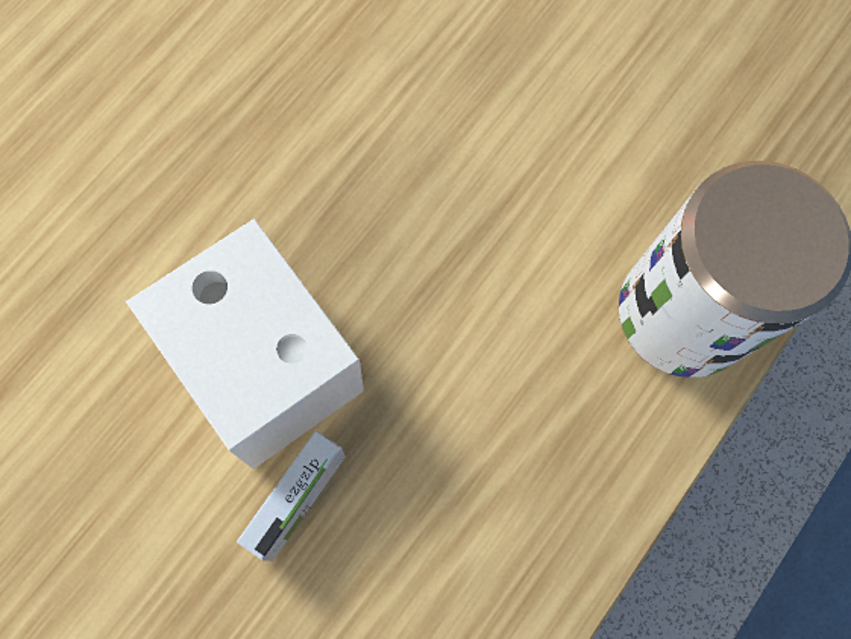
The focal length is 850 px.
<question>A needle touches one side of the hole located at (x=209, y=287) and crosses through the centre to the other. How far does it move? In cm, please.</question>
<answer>about 1.6 cm</answer>
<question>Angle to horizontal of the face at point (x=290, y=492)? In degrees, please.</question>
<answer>about 0 deg</answer>
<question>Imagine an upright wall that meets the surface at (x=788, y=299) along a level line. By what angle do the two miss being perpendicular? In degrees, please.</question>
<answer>about 0 deg</answer>
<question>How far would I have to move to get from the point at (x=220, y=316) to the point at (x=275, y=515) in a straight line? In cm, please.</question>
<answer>about 9.5 cm</answer>
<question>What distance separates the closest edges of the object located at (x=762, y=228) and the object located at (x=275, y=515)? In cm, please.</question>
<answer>about 16.2 cm</answer>
